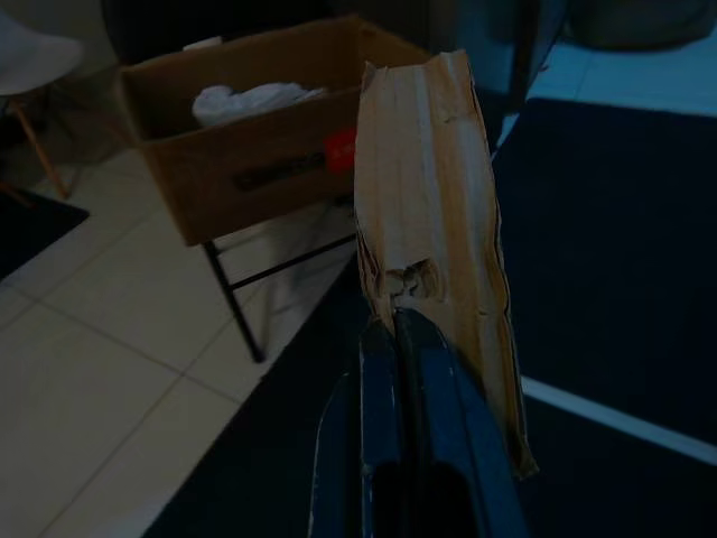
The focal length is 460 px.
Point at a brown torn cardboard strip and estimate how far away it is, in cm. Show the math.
Location: (424, 187)
Endpoints: (362, 282), (502, 262)
Size in the image = √((502 - 362)² + (282 - 262)²) = 141 px
Physical size ≈ 3.8 cm
Depth = focal length × physical size / size in the image = 460 × 3.8 / 141 = 12.4 cm
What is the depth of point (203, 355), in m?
1.008
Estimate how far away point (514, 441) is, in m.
0.102
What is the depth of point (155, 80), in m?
0.791
